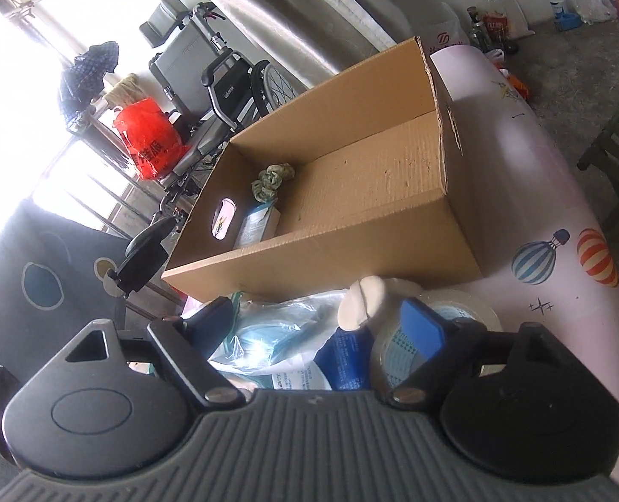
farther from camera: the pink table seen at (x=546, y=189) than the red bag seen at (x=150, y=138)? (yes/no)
no
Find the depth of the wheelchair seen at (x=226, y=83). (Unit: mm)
1095 millimeters
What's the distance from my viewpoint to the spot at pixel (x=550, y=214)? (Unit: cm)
24.8 centimeters
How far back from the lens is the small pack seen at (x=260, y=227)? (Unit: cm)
49.5 centimeters
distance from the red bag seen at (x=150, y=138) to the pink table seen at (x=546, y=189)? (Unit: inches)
53.8 inches
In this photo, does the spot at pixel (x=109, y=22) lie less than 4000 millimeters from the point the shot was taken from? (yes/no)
yes
